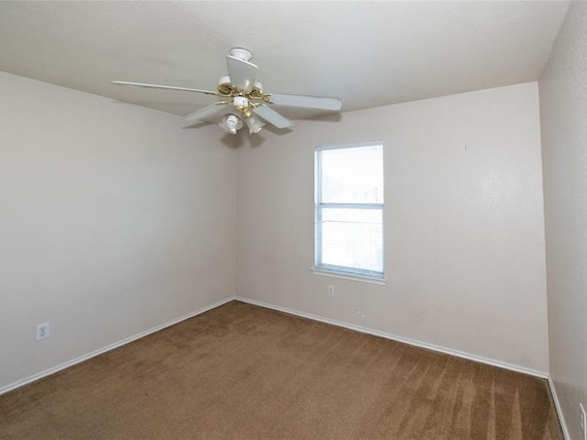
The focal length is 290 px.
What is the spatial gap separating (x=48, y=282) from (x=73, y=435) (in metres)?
1.24

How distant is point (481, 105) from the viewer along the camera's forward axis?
97.8 inches

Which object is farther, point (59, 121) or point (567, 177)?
point (59, 121)

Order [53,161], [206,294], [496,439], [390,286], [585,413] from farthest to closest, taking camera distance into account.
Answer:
[206,294] > [390,286] > [53,161] > [496,439] > [585,413]

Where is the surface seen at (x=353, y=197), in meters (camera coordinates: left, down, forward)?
(-0.69, -0.25, 3.27)

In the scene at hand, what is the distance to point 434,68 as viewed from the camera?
83.7 inches

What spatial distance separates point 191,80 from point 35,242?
5.91ft

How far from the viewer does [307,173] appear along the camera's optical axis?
352 cm

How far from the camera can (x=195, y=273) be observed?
3.66m

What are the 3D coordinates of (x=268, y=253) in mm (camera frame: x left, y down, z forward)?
(334, 448, 3862)

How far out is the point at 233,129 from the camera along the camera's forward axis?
6.78ft

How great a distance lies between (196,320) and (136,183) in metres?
1.71

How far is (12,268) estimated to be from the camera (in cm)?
224

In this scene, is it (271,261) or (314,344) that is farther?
(271,261)

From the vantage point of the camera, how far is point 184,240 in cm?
351

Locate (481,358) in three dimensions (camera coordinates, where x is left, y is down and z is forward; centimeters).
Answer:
(-165, 122, 251)

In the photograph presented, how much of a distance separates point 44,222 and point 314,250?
2552 millimetres

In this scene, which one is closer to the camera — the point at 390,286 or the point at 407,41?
the point at 407,41

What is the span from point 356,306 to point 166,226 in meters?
2.31

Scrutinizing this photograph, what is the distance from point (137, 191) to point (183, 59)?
1.55 m

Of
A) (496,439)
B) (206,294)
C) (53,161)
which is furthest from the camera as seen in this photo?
(206,294)

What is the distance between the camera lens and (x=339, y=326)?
326cm

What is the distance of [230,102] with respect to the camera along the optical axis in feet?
5.86
